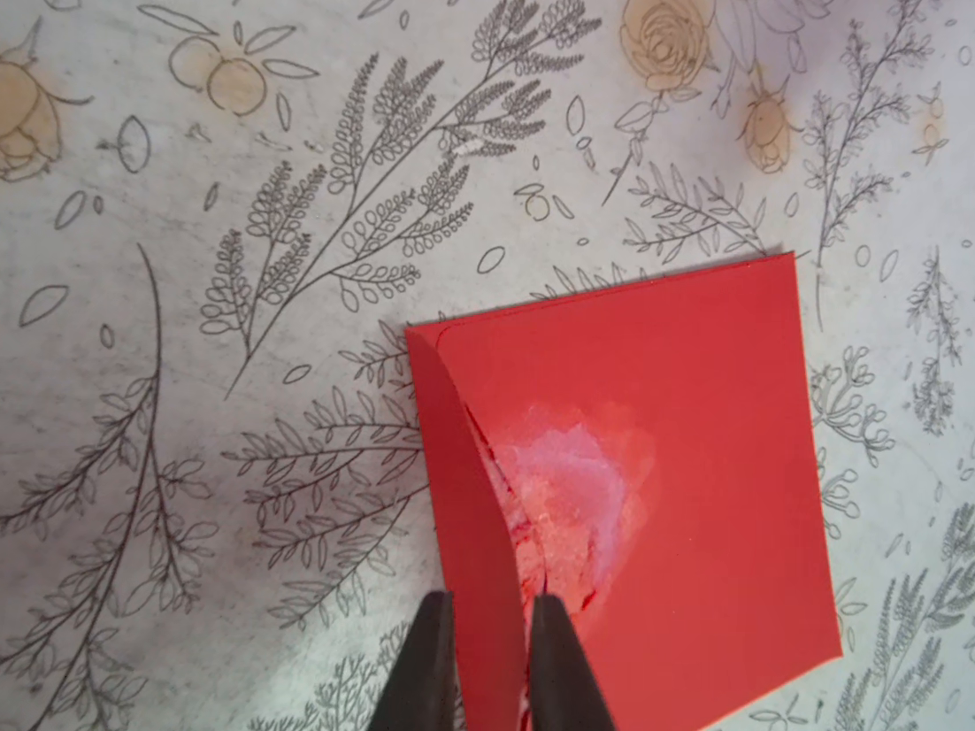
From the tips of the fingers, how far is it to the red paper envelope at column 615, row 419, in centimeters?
Approx. 5.2 cm.
